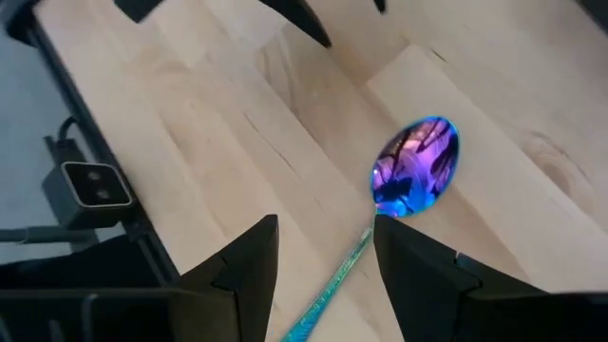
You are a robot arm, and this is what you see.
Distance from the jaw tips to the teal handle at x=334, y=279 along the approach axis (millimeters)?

Only counting the approach direction, the teal handle at x=334, y=279 is forward of the fingertip plane by 69 mm.

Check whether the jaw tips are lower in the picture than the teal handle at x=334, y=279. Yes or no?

No.

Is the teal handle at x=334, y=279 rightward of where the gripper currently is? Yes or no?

Yes.

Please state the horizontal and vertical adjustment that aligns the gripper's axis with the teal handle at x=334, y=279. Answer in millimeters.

The in-plane displacement from the gripper axis to the teal handle at x=334, y=279 amounts to 11 mm to the right and 81 mm down.

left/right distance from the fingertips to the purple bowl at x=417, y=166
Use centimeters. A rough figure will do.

The horizontal offset in the image from the tool tip to the purple bowl at x=417, y=166 is 5 cm to the right.

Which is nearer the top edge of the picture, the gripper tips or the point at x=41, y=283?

The gripper tips are closer to the top edge than the point at x=41, y=283.

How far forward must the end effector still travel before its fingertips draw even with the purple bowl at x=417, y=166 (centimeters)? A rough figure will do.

Moving straight along its axis, the tool tip reaches the level of the purple bowl at x=417, y=166 after 7 cm.

